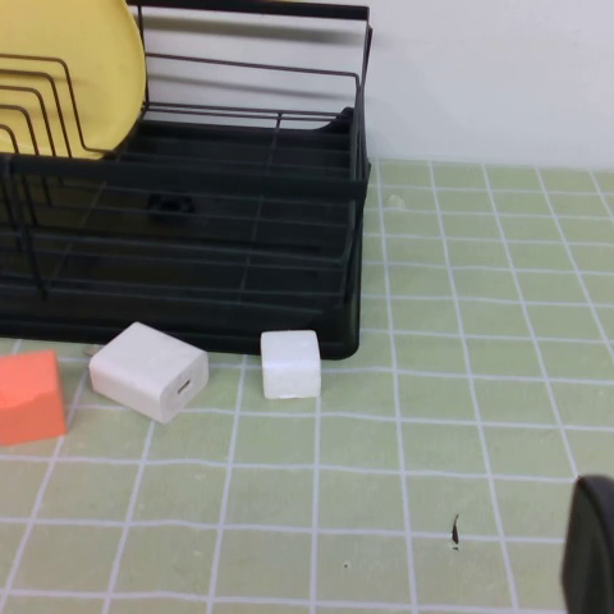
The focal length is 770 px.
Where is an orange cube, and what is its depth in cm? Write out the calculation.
Location: (24, 395)
Edge pixels: (18, 354), (31, 440)
Apparent size = √((31 - 18)² + (440 - 354)²) = 87 px
Actual size ≈ 5.0 cm
Depth = focal length · actual size / apparent size = 770 · 5.0 / 87 = 44.3 cm
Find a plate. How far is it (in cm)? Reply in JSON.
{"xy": [94, 35], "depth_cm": 58.8}
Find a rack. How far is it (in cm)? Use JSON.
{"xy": [212, 230], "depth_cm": 60.3}
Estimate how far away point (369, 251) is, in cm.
62.0
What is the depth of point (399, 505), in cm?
43.6
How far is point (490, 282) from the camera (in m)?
0.60
